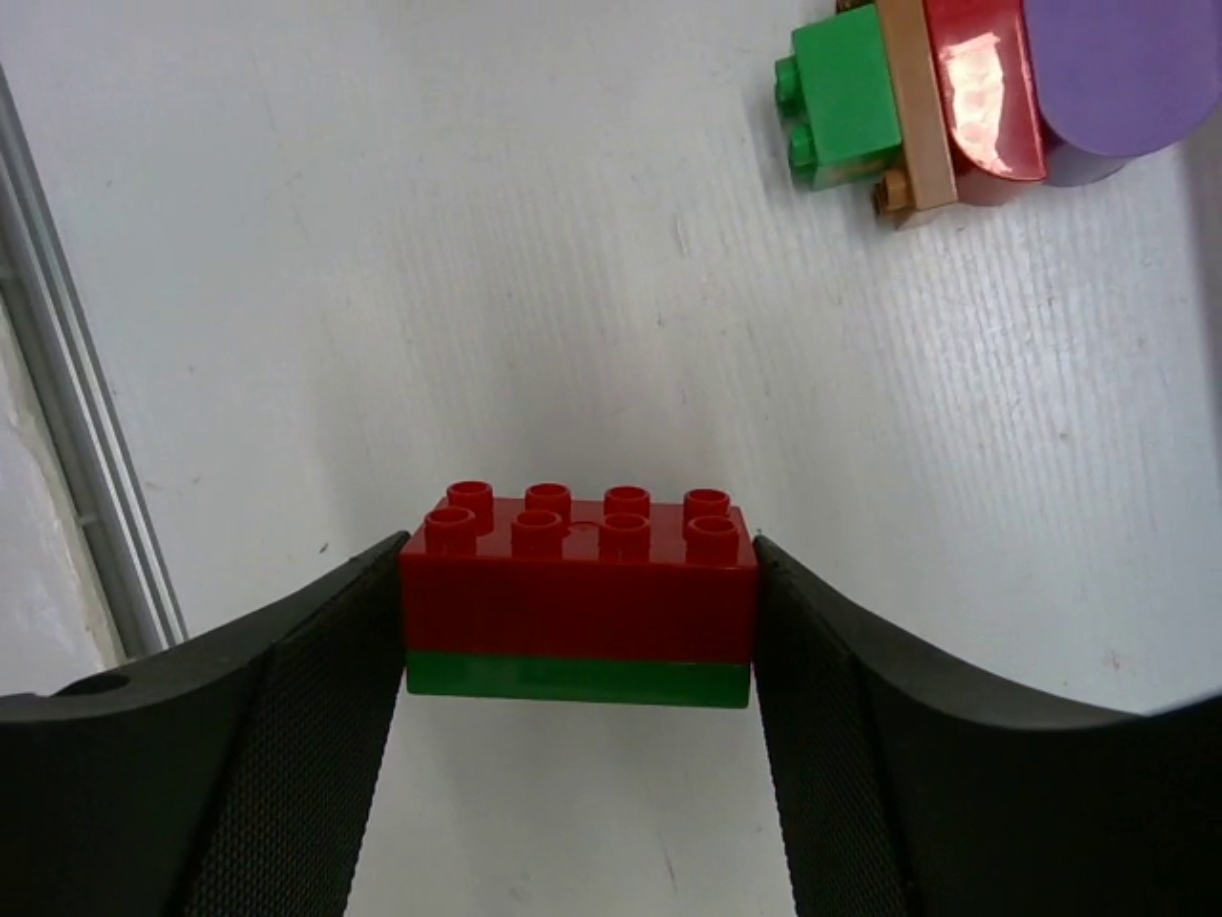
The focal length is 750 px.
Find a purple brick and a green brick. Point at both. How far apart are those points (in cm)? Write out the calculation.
Purple brick: at (1127, 67), depth ≈ 15.8 cm
Green brick: at (434, 673), depth ≈ 13.3 cm
Difference across the image ≈ 18.7 cm
Depth difference = 15.8 - 13.3 = 2.5 cm
Straight-line distance = sqrt(difference across the image^2 + depth difference^2) = sqrt(18.7^2 + 2.5^2) = 18.9 cm
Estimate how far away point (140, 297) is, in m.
0.256
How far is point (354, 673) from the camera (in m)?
0.112
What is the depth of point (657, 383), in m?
0.222
